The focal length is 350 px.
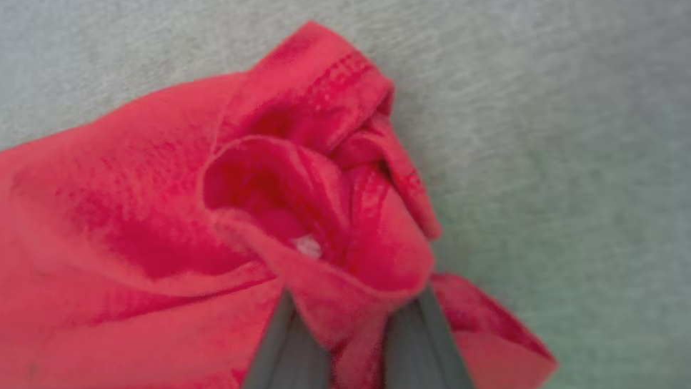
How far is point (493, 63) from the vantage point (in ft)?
0.301

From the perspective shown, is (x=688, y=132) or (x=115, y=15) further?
(x=115, y=15)

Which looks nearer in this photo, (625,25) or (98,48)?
(625,25)

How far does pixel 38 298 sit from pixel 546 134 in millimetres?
183

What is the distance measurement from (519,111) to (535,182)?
1.9cm

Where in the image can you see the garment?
[111, 220]

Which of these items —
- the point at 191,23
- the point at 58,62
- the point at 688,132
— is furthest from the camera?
the point at 58,62

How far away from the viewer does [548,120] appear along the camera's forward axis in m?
0.088

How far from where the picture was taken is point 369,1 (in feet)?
0.336

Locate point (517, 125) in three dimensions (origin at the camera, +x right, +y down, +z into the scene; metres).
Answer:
(0.046, -0.018, 0.090)

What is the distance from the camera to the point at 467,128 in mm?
94

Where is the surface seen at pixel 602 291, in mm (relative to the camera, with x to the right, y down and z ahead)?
(65, 25, 87)

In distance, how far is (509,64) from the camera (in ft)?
0.297

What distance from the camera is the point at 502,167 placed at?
92mm

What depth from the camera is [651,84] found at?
3.19 inches

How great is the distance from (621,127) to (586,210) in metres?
0.022

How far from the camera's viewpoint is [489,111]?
0.092m

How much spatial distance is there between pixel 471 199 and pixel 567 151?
0.088 feet
